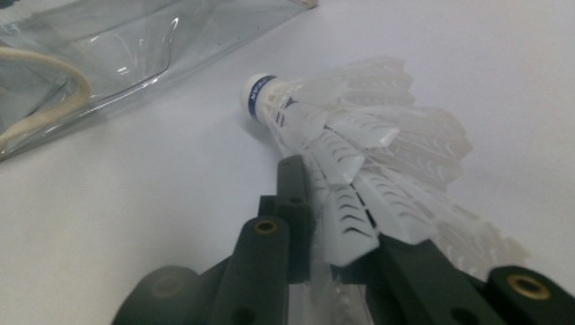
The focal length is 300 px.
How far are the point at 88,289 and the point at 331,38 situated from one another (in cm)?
19.9

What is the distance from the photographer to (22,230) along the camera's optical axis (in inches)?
5.29

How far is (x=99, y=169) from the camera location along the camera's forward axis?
6.03 inches

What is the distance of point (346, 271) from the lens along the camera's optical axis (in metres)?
0.07

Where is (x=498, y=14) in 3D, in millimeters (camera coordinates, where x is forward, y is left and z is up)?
(204, -147, 103)

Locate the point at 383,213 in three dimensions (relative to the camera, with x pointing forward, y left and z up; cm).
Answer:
(7.3, -2.4, -1.3)

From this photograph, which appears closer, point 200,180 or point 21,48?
point 200,180

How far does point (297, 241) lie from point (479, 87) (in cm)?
14.9

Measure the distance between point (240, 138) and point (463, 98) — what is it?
12.1cm

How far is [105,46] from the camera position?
0.23m

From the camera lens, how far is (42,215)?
0.14 m

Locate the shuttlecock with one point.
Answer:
(360, 127)

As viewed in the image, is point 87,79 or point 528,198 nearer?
point 528,198

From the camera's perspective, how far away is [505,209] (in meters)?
0.12

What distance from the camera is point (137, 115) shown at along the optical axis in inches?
6.99

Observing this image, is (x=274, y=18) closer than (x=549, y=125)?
No

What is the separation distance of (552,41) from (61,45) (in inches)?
13.97

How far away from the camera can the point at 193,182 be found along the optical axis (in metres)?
0.14
